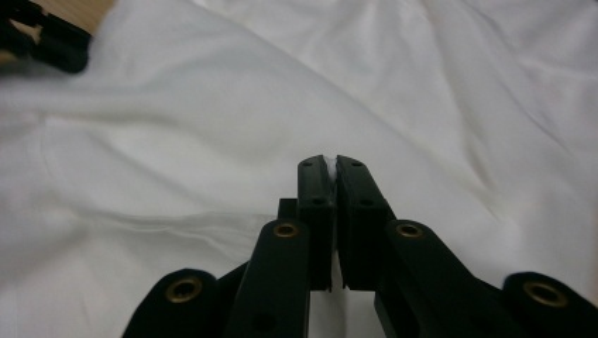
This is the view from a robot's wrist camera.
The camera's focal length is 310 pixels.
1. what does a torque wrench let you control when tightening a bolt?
The amount of torque applied
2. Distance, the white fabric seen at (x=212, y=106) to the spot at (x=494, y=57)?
~256 mm
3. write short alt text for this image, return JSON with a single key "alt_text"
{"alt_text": "Black robot gripper over a wrinkled white cloth"}
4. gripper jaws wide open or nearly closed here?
Nearly closed
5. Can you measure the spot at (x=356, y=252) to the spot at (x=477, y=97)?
~223 mm
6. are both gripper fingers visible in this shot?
Yes, both are
